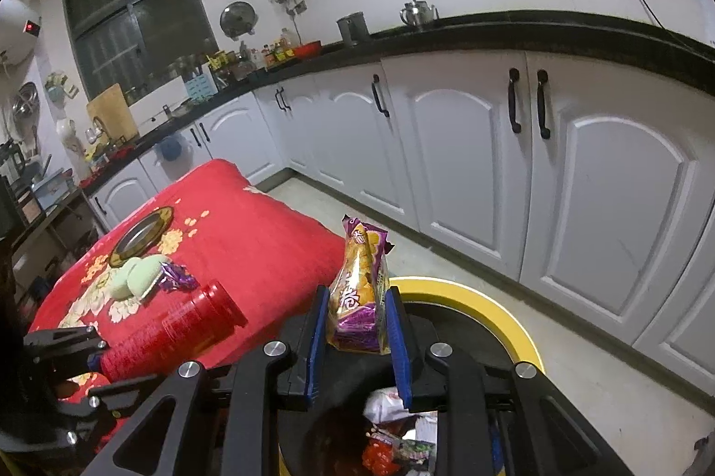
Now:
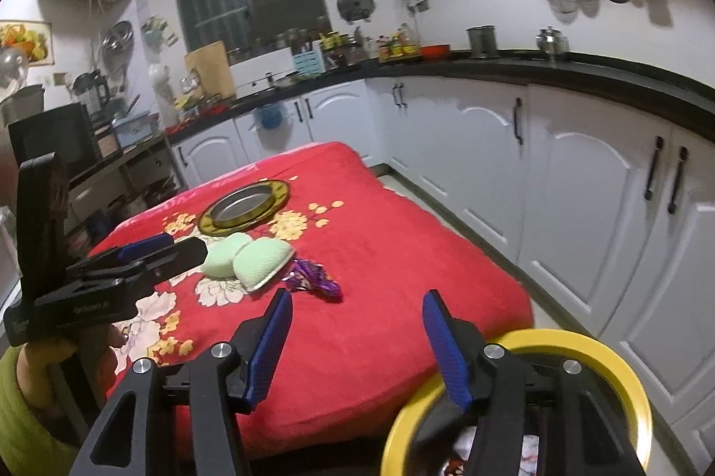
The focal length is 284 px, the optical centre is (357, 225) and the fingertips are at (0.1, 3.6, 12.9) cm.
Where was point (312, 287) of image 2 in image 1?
[179, 285]
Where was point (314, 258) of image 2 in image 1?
[183, 262]
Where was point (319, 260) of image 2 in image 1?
[186, 263]
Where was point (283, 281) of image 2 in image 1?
[160, 286]
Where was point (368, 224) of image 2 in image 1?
[225, 224]
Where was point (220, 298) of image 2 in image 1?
[124, 313]
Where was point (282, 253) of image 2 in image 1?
[159, 264]
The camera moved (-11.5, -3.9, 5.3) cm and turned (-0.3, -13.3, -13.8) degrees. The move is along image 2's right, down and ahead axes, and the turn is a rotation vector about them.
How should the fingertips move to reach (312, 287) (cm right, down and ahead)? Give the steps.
Match in image 1: (179, 285)
Lens distortion: too large to triangulate
Estimated depth ≈ 30.6 cm
Right of the camera ≈ -5.0 cm
Down from the camera ≈ 6.8 cm
Offset = (right, down, depth) − fingertips = (-5.0, 6.8, 30.6) − (0.1, 3.6, 12.9) = (-5.1, 3.2, 17.7) cm
Would the fingertips close on that exact spot? no
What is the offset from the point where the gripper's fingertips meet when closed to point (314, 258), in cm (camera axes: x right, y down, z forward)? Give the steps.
Match in image 1: (183, 262)
Lens distortion: too large to triangulate
Estimated depth ≈ 35.6 cm
Right of the camera = (x − centre x) × depth ÷ focal length = (314 − 357) × 35.6 ÷ 284 = -5.4 cm
Down from the camera = (y − centre y) × depth ÷ focal length = (258 − 225) × 35.6 ÷ 284 = 4.1 cm
Offset = (right, down, depth) − fingertips = (-5.4, 4.1, 35.6) − (0.1, 3.6, 12.9) = (-5.5, 0.5, 22.7) cm
Would the fingertips close on that exact spot? no
